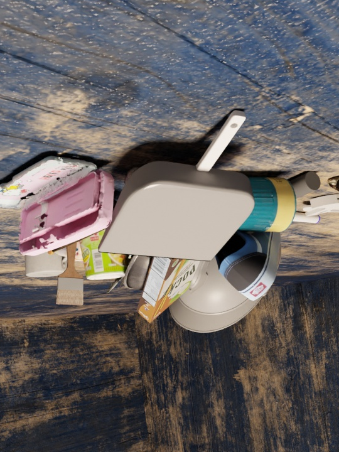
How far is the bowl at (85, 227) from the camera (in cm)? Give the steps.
Edges: (61, 240), (112, 212)
True span: about 8.5 cm
Span in pixels = sqrt((112 - 61)^2 + (240 - 212)^2) = 58 px
Focal length: about 580 px
Depth = focal length * true span / span in pixels = 580 * 8.5 / 58 = 85.0 cm
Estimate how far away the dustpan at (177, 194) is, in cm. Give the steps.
Edges: (100, 250), (243, 113)
True span: about 23.6 cm
Span in pixels = sqrt((243 - 100)^2 + (250 - 113)^2) = 198 px
Depth = focal length * true span / span in pixels = 580 * 23.6 / 198 = 69.1 cm
